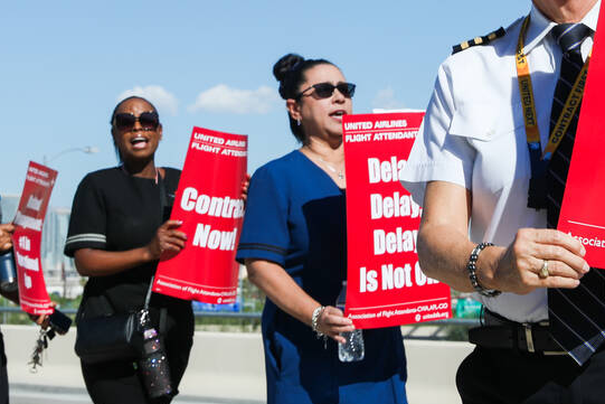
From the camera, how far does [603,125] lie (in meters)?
3.10

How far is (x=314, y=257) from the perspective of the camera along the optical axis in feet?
19.6

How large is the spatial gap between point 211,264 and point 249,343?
39.3ft

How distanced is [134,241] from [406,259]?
1541 millimetres

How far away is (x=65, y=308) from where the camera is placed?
77.5ft

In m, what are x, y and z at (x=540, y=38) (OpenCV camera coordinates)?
(0.48, -0.33, 3.42)

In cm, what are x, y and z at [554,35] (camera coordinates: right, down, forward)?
(51, -34, 342)

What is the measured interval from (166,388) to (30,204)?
1734mm

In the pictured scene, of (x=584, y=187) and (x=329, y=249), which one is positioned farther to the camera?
(x=329, y=249)

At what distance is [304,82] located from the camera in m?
6.14

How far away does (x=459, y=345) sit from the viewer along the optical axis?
1646cm

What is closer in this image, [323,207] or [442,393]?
[323,207]

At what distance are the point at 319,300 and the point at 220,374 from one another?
13.1 m

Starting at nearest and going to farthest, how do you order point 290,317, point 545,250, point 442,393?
point 545,250, point 290,317, point 442,393

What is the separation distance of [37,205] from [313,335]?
8.25 ft

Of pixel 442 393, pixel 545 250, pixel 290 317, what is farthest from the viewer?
pixel 442 393

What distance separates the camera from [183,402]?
18678mm

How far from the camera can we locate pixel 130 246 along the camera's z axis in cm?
685

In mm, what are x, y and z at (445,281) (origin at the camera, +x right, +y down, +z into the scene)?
(283, 157, 3338)

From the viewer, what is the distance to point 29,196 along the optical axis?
800 cm

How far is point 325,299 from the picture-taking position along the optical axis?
5936mm

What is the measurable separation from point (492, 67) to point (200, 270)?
344cm

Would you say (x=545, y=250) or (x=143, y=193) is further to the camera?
(x=143, y=193)
